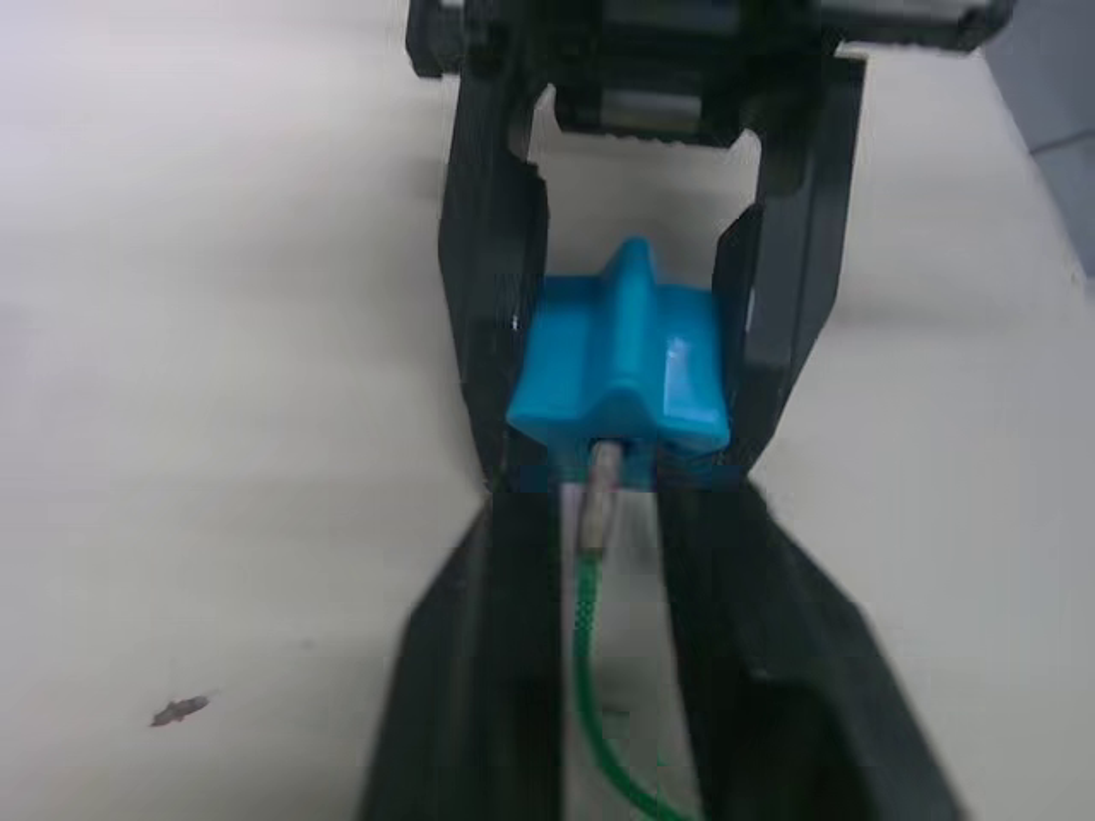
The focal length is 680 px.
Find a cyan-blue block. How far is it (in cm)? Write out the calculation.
Position in the image: (621, 354)
Edge pixels: (520, 377), (719, 353)
Apparent span = sqrt((719 - 520)^2 + (377 - 353)^2) = 200 px
Actual span: about 3.0 cm
Distance from the camera = focal length * actual span / apparent span = 680 * 3.0 / 200 = 10.2 cm
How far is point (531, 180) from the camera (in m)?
0.103
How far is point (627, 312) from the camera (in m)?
0.096
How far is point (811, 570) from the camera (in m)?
0.072
